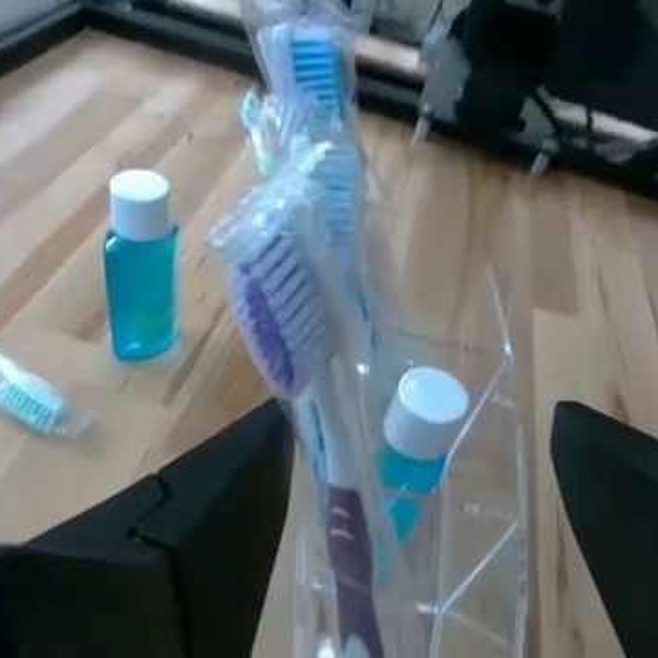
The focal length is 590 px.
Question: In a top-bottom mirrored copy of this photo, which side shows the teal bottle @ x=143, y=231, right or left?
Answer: Left

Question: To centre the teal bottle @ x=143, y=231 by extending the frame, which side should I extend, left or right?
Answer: Left

